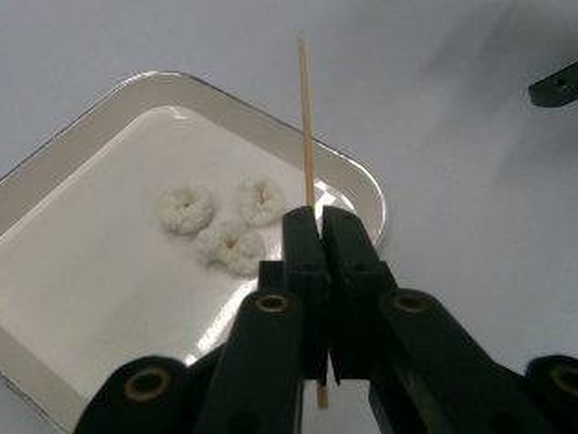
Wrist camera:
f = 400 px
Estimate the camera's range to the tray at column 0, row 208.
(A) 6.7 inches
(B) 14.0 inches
(A)
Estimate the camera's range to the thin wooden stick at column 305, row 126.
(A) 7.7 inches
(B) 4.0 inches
(A)
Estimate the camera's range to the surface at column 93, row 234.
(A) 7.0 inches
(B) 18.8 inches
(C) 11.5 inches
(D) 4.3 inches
(A)
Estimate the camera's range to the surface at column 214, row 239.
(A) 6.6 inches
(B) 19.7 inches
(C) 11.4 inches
(A)
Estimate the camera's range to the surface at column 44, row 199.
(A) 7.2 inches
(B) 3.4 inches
(A)
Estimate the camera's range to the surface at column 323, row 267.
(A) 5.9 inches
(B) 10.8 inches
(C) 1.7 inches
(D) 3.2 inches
(D)
